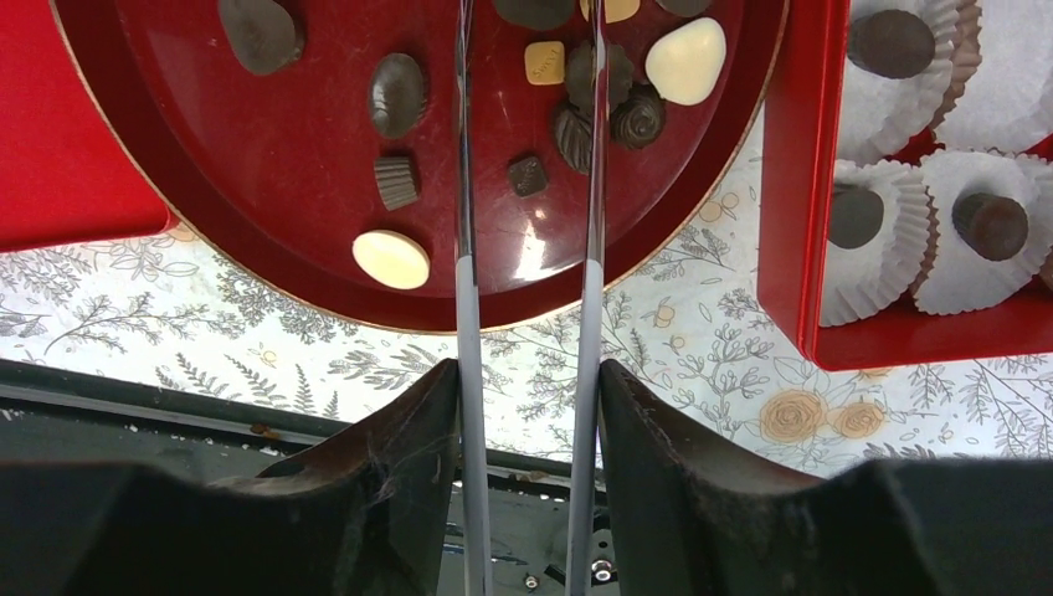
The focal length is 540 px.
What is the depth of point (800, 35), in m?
0.209
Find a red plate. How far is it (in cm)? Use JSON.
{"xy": [253, 148], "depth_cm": 26.5}
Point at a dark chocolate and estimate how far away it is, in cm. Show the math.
Pixel: (989, 216)
Endpoints: (982, 256), (995, 196)
Size in pixels = sqrt((995 - 982)**2 + (256 - 196)**2) = 61 px
Actual size ~ 2.9 cm
Depth = focal length * actual size / size in pixels = 540 * 2.9 / 61 = 25.7 cm
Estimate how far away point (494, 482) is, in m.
0.355
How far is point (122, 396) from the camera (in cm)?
34.1
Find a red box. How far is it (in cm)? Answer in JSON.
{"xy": [897, 338], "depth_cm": 25.4}
